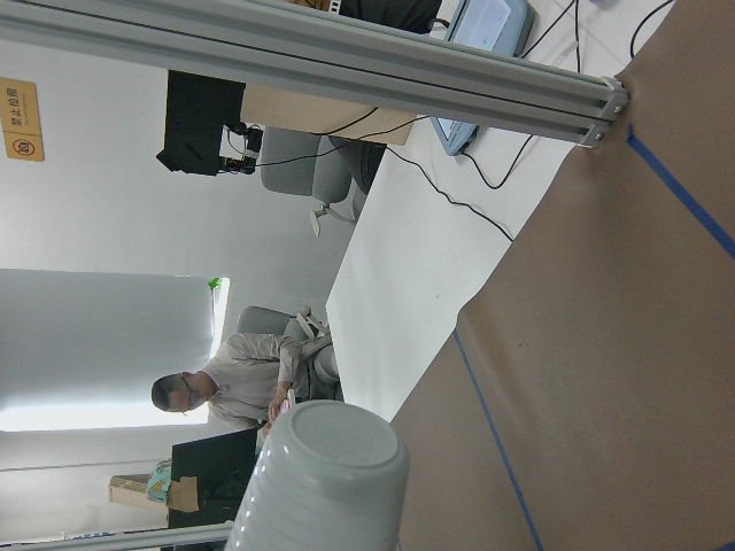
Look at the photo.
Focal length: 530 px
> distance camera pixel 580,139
Approximately 560 mm
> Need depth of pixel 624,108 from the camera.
Approximately 539 mm
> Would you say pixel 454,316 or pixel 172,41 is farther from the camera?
Pixel 454,316
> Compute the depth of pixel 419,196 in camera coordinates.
Approximately 1208 mm
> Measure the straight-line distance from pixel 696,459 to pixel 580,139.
Approximately 325 mm
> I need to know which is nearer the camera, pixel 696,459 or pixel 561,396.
Pixel 696,459
